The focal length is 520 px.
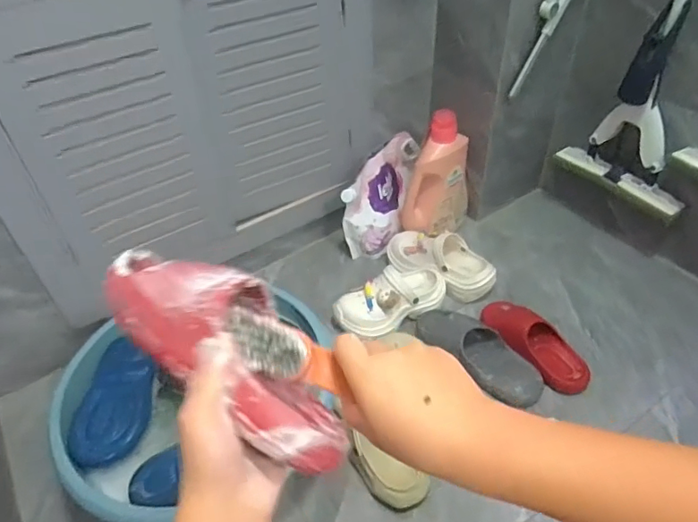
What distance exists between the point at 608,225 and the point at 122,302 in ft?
4.373

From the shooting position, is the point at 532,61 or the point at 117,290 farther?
the point at 532,61

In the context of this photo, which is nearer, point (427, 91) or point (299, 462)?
point (299, 462)

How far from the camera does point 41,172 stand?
2.787 feet

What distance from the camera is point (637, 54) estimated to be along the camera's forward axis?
1.063m

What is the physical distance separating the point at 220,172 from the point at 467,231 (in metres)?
0.672

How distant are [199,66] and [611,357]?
98.0 cm

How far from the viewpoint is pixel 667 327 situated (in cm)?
112.5

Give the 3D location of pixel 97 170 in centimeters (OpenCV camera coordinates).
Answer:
(-43.9, -15.9, 90.8)

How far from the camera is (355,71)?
113.6 cm

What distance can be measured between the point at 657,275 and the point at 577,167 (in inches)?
13.13

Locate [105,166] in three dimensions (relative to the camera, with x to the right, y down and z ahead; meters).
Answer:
(-0.429, -0.166, 0.912)

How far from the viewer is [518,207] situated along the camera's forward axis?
141.5 centimetres

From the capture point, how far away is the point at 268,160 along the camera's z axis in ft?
3.758

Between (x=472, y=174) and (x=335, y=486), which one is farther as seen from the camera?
(x=472, y=174)

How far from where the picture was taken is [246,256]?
1172 millimetres

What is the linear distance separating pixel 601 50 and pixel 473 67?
0.283 meters

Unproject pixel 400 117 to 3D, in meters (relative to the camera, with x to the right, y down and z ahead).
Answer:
(0.127, -0.356, 1.286)

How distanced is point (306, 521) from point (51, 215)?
676 mm

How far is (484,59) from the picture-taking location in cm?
113.5

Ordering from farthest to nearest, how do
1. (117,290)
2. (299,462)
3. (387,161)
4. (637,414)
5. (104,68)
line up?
(387,161)
(637,414)
(104,68)
(117,290)
(299,462)

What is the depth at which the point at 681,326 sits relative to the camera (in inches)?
44.49

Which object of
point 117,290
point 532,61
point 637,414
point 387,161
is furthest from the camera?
point 387,161
